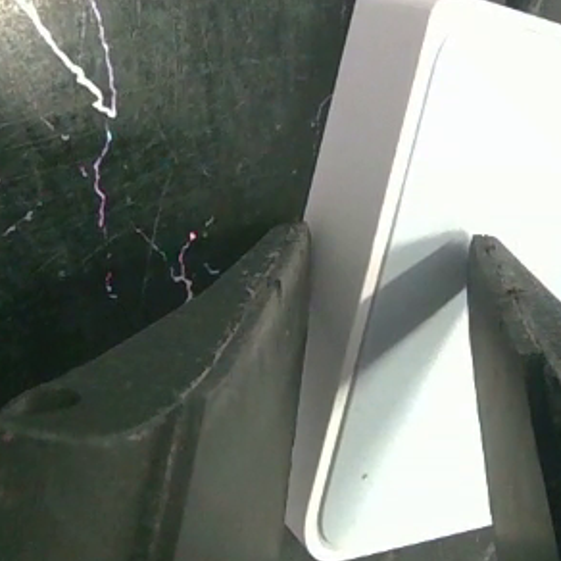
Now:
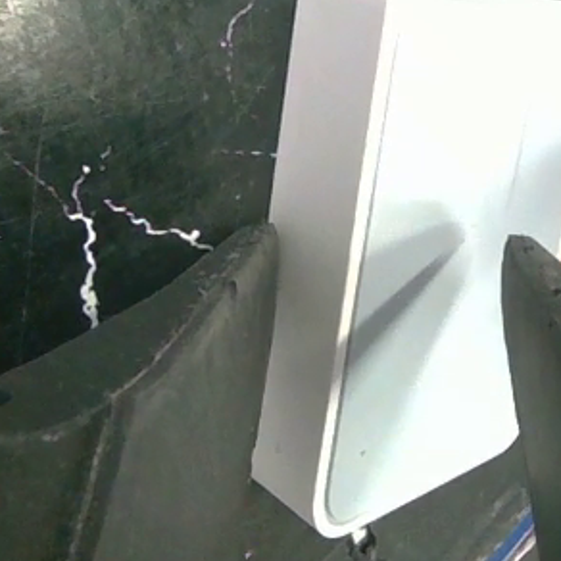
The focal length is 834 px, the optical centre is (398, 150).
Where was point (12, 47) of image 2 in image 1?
[147, 127]
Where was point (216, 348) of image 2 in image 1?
on the gripper
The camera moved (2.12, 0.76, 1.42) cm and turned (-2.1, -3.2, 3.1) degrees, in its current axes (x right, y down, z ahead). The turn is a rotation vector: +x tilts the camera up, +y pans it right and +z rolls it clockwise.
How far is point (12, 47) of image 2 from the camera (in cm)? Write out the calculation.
Match in image 1: (147, 127)
Lens distortion: small
Without the rotation = (147, 127) rotated by (2.1, 3.2, -3.1) degrees = (195, 109)
Disparity in x = 195 - 12 = 183 px
Pixels from centre = 195 - 398 = -203 px
Depth = (focal length * move right - pixels from centre * move ahead) / disparity = (834 * 2.12 - (-203) * 1.42) / 183 = (1768.08 - (-288.26)) / 183 = 2056.34 / 183 = 11.2 cm
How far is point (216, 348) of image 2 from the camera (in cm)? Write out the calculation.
Match in image 1: it moves with the camera, so can't triangulate
Depth by eye: about 10.2 cm
